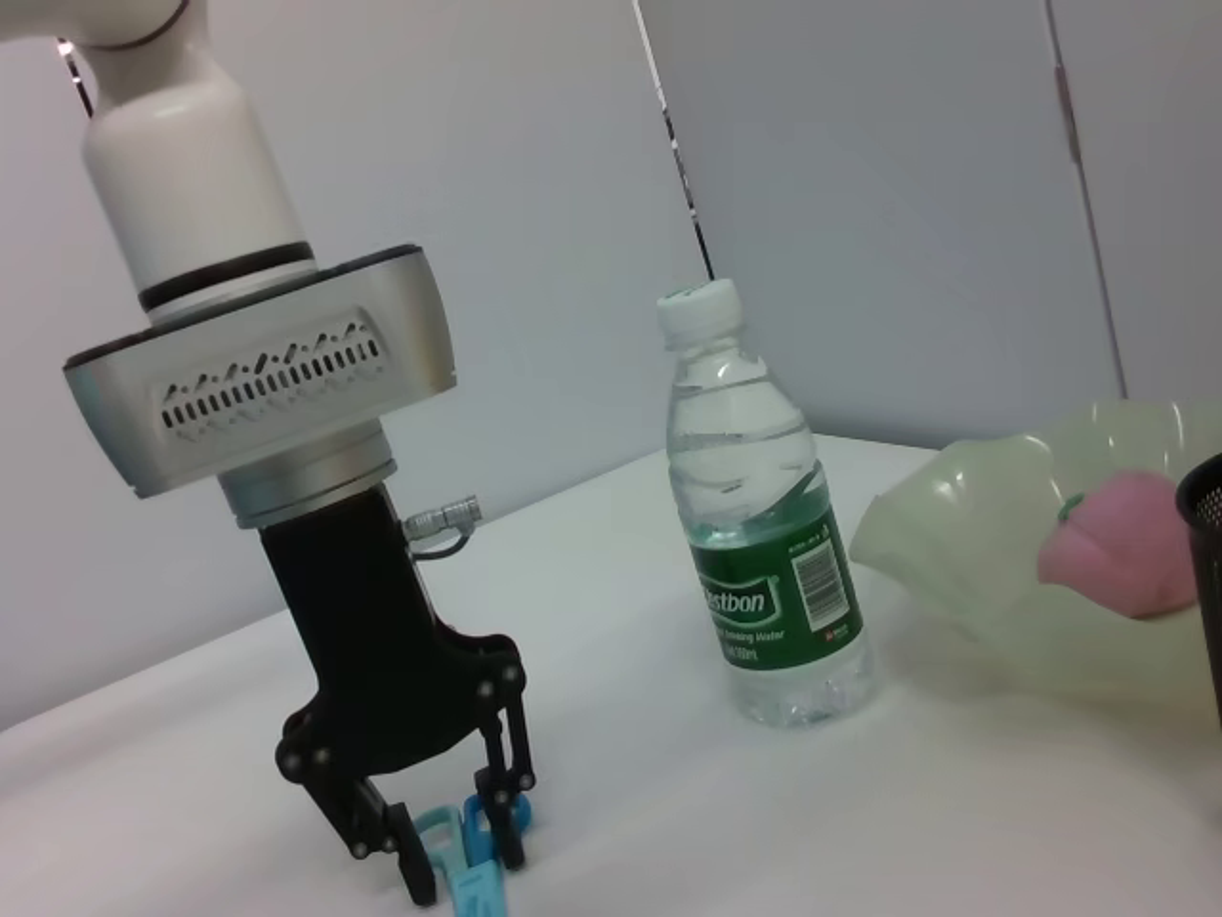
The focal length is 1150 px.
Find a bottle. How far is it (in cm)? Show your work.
Location: (749, 482)
Edge pixels: (691, 290), (818, 718)
Size in pixels = √((818 - 691)² + (718 - 290)²) = 446 px
Real size ≈ 17.7 cm
Distance = focal length · real size / size in pixels = 1150 · 17.7 / 446 = 45.6 cm
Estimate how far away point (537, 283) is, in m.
0.907
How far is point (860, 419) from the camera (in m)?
0.855
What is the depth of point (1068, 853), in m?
0.352
